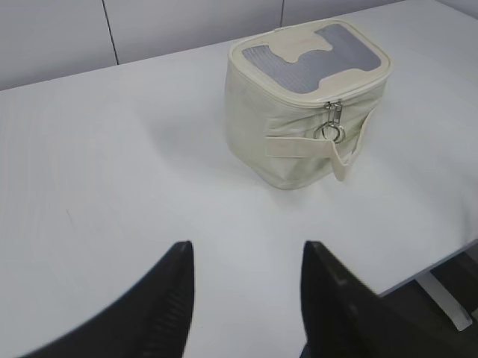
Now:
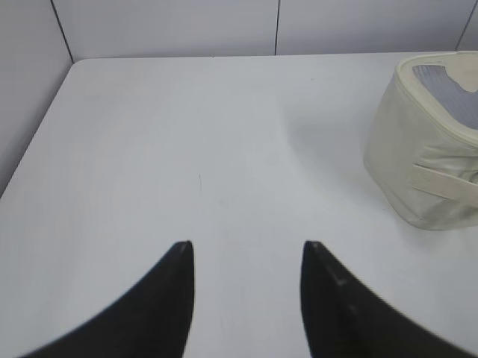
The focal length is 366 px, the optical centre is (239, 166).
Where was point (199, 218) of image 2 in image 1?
[79, 252]
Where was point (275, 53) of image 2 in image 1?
[117, 62]
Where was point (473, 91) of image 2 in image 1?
[295, 61]
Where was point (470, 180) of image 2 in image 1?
[314, 136]
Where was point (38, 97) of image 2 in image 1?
out of view
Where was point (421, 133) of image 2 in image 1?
[263, 107]
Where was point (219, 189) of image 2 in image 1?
[94, 215]
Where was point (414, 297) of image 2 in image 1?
[299, 251]
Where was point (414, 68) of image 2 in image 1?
[244, 51]
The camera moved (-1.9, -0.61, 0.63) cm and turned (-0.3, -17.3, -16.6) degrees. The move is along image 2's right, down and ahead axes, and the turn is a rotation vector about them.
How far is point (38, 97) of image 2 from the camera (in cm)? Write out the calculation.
Same point in image 1: out of view, so can't triangulate
Depth ≈ 59.0 cm
